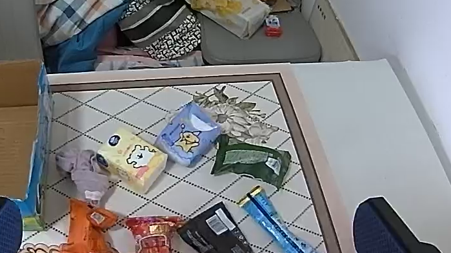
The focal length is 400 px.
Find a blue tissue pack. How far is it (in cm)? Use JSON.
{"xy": [188, 134], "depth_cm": 66.6}
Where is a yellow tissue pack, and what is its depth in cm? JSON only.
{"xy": [133, 159], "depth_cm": 62.6}
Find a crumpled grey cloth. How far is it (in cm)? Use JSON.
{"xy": [83, 168], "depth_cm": 62.2}
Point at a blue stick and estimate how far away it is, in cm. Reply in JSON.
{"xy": [284, 235], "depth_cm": 57.7}
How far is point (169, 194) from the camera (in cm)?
62.5
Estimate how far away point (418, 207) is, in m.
0.625
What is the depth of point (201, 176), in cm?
64.8
